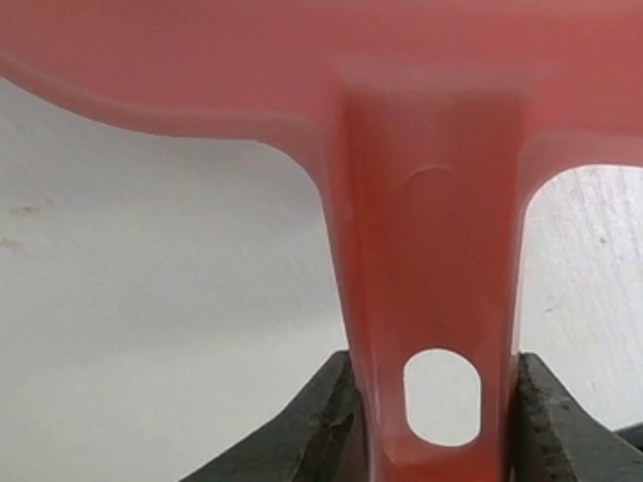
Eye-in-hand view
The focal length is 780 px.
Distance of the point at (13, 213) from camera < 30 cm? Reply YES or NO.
YES
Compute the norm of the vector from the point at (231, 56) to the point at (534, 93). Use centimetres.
4.0 cm
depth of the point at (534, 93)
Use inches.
3.8 in
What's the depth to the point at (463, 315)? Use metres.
0.106 m
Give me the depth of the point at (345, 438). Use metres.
0.099 m
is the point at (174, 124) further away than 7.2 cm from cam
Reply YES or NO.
YES
